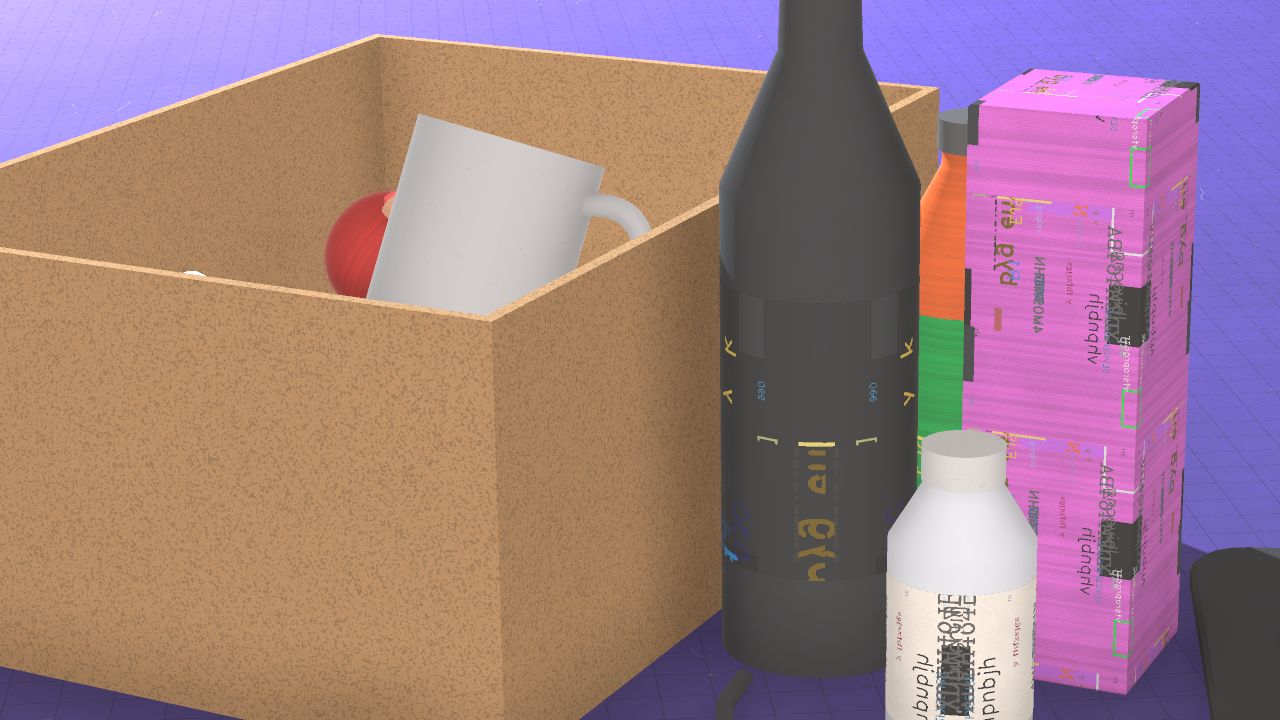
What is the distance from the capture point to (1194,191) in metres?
1.153

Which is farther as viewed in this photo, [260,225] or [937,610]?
[260,225]

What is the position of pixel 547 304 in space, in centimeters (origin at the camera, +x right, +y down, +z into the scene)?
(-3.3, -2.0, 107.5)

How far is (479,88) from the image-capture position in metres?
1.486

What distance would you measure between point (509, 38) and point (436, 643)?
129.6 centimetres

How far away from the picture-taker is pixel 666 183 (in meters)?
1.452

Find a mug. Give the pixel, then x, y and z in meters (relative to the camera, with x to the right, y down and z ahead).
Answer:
(486, 220), at (-0.064, -0.058, 1.265)

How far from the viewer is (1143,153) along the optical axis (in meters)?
1.088

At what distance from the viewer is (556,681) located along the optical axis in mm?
1118

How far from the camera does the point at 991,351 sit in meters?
1.136

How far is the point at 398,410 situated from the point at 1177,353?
0.302 m

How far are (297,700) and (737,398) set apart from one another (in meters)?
0.200

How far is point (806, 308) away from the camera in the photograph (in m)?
1.127

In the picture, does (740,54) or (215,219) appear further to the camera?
(740,54)

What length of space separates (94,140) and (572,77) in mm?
253

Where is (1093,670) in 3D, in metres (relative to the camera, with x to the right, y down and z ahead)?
(0.171, 0.117, 1.154)

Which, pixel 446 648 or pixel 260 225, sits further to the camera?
pixel 260 225

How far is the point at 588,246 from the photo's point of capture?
1482 millimetres

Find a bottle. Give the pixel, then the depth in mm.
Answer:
(961,589), 1066 mm
